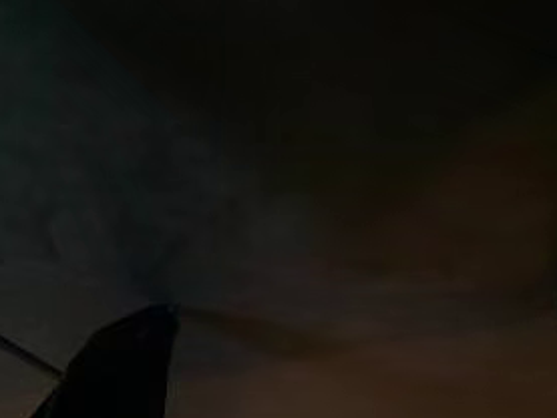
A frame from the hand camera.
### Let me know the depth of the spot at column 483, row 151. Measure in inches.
2.7 in.

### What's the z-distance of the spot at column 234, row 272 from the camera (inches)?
4.0 in.

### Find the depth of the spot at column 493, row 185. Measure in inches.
3.0 in.

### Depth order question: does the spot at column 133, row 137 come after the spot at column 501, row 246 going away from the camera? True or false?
False.

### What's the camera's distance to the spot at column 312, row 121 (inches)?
2.6 in.

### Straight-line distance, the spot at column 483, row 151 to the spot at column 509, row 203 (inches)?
0.5 in.

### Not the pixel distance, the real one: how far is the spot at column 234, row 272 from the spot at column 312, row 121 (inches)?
1.6 in.

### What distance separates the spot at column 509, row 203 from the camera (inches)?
3.2 in.

